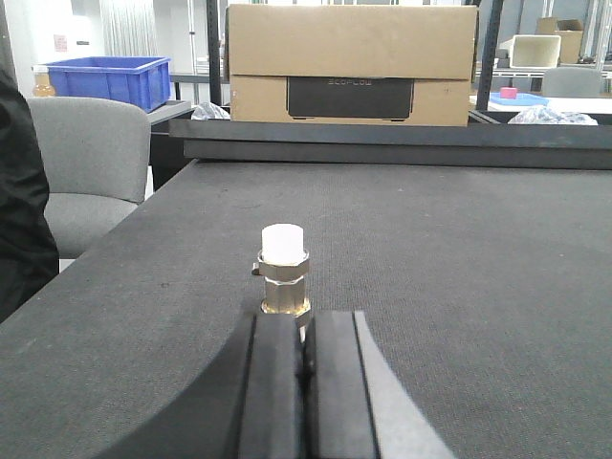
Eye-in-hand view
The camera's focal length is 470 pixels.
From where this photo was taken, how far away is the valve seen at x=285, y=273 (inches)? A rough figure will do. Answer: 13 in
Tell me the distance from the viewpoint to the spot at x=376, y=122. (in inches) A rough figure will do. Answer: 36 in
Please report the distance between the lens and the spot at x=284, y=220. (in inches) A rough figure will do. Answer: 25 in
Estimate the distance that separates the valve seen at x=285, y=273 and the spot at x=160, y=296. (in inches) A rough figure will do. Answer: 6 in
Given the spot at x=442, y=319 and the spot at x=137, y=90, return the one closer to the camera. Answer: The spot at x=442, y=319
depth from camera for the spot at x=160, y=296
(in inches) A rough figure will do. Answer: 18 in
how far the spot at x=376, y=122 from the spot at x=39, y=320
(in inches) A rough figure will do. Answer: 26 in
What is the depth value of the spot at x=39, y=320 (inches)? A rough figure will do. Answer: 16 in
